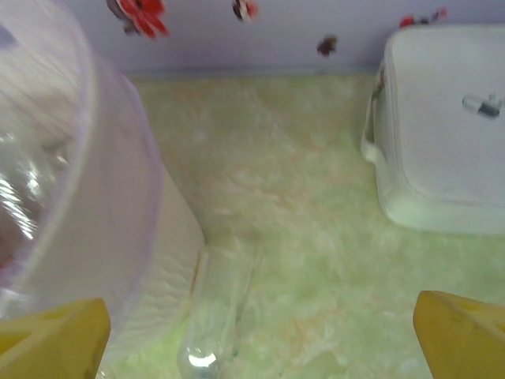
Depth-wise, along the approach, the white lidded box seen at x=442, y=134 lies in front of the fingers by 0.27m.
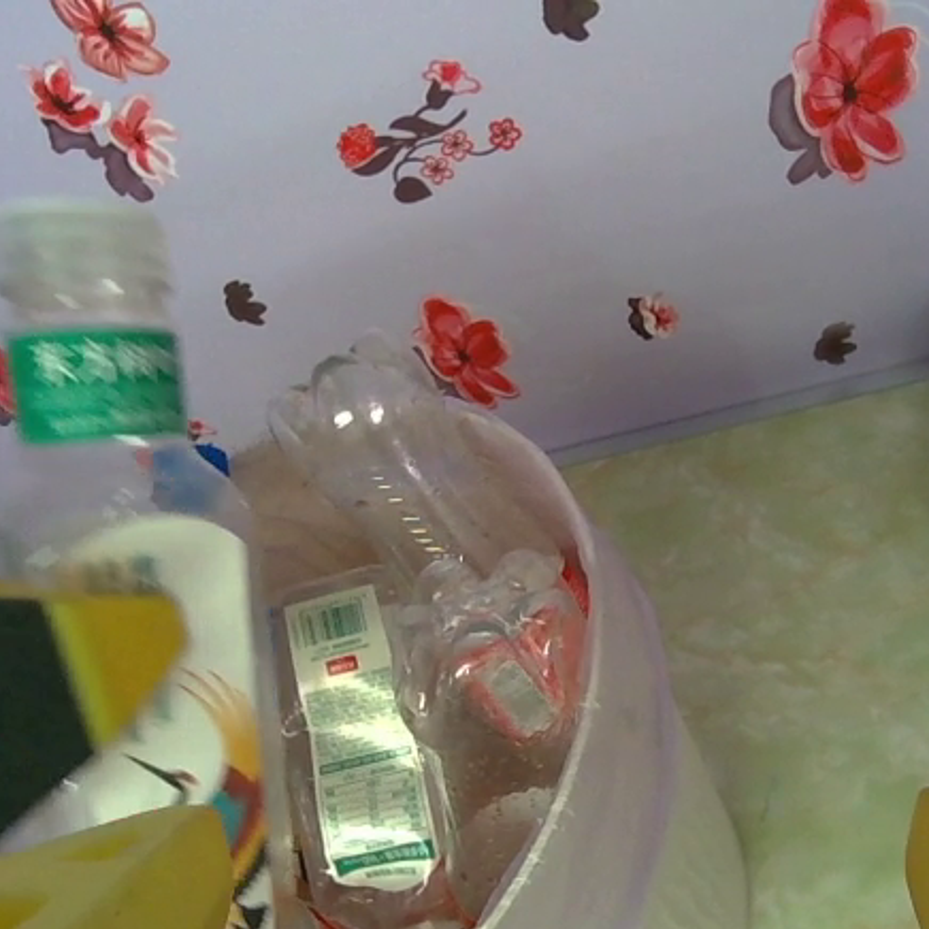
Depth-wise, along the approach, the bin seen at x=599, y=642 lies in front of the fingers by 0.13m.
